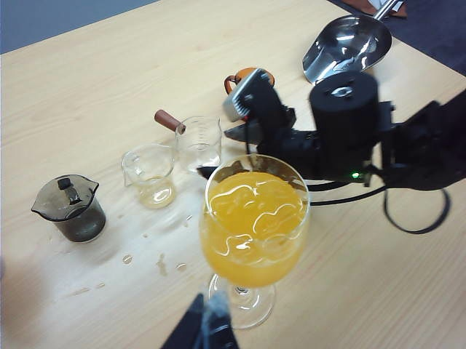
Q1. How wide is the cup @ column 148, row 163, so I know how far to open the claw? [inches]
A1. Roughly 2.4 in

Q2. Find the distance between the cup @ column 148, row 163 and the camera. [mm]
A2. Roughly 463 mm

